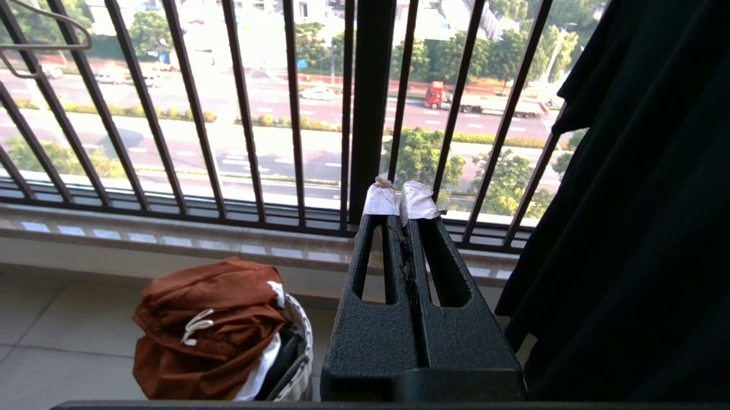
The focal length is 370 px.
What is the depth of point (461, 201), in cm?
111.3
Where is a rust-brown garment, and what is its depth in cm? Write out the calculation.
Location: (198, 372)
Endpoints: (141, 328), (280, 328)
Span in the image = 280 - 141 = 139 px
Physical span: about 27.1 cm
Depth = focal length * physical span / span in the image = 370 * 27.1 / 139 = 72.1 cm
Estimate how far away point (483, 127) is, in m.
0.924
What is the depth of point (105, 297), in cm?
126.9
